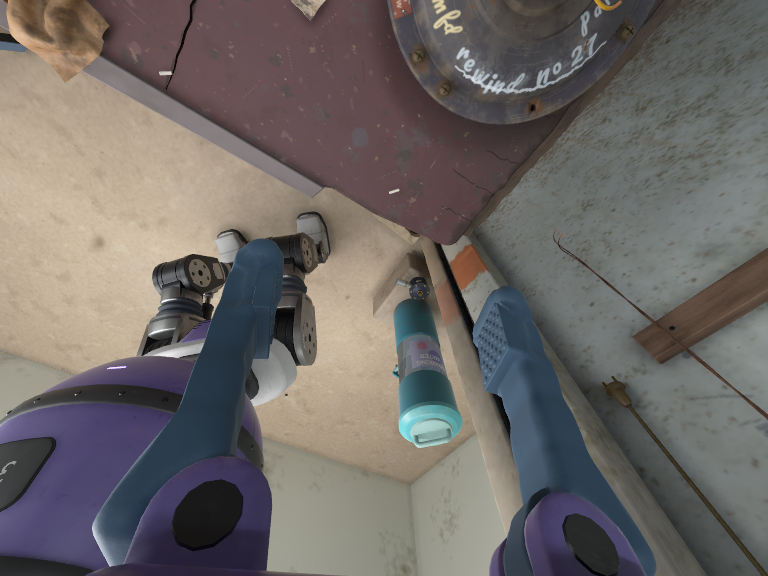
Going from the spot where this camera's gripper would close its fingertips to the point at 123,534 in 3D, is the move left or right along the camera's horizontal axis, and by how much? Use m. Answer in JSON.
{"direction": "left", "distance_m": 0.039}

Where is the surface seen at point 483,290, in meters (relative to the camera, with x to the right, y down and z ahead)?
(0.234, 0.006, 0.749)

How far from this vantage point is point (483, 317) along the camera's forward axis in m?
0.135

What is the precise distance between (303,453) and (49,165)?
188.5 cm

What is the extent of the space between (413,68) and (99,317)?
1855 mm

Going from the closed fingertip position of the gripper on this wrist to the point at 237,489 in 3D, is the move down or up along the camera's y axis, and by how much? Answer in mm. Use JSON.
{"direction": "down", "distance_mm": 30}

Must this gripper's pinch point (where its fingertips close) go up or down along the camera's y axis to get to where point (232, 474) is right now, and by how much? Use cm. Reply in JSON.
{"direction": "down", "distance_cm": 2.9}

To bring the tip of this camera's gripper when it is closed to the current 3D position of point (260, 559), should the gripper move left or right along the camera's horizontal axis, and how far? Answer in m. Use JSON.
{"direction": "left", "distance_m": 0.018}

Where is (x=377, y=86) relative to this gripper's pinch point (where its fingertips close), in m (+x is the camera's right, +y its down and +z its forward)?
(-0.007, -0.197, 0.172)

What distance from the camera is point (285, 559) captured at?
1593 millimetres

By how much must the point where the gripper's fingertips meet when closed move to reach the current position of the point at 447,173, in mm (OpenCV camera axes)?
(69, -129, 216)

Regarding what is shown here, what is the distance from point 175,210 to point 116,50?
110.3 centimetres

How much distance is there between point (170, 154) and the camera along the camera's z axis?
1.130 meters

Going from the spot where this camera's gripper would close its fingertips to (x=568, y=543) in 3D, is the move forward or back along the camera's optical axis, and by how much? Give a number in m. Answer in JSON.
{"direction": "back", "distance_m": 0.081}

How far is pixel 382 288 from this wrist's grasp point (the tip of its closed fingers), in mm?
1263

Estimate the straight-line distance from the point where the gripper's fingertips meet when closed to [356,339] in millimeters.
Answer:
1482

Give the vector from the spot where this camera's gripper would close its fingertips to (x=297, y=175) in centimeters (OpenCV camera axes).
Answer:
(-9.4, -12.4, 20.9)

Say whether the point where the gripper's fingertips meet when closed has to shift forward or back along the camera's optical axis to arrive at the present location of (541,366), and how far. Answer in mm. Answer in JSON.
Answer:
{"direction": "back", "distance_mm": 35}

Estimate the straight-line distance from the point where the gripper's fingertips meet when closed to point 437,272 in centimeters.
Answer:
87.2

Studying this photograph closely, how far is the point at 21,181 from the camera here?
3.833 ft
